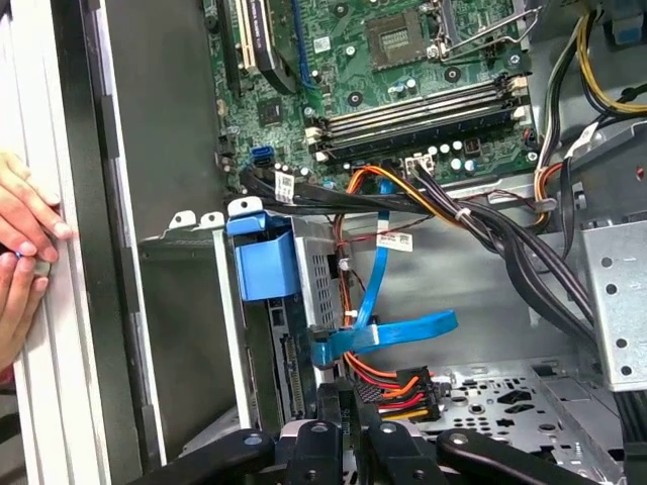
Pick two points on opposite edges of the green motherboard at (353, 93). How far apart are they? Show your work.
Actual size ≈ 24.8 cm
Edge pixels: (216, 96), (525, 90)
Size in the image = √((525 − 216)² + (96 − 90)²) = 309 px
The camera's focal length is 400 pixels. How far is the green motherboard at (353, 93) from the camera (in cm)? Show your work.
Depth = focal length × actual size / size in the image = 400 × 24.8 / 309 = 32.1 cm
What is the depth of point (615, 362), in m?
0.15
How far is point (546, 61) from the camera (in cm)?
29.2
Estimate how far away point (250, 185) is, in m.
0.28
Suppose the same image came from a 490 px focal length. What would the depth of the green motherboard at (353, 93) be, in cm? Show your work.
Depth = focal length × actual size / size in the image = 490 × 24.8 / 309 = 39.3 cm
